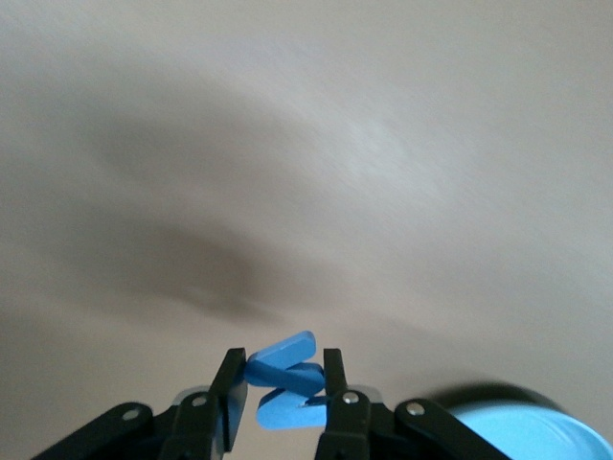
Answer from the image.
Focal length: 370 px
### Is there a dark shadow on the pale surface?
Yes, there is a dark, blurry shadow on the left side of the surface.

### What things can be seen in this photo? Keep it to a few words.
Black gripper, blue zigzag-shaped piece, light-blue rounded object, pale surface

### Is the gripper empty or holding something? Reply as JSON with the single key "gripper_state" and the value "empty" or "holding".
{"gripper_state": "holding"}

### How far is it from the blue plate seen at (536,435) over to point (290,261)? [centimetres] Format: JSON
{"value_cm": 23.0}

